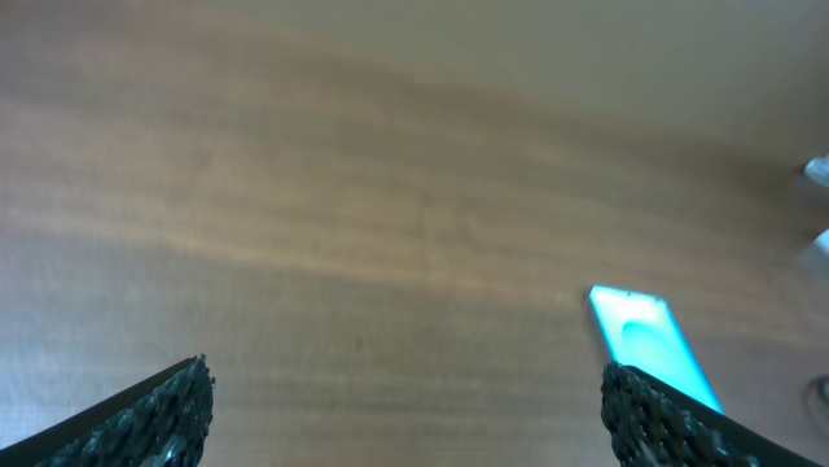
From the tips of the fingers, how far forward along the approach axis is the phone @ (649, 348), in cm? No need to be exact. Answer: 16 centimeters.
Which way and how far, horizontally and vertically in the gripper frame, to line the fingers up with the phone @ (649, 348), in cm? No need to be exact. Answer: 17 centimeters right, 13 centimeters down.
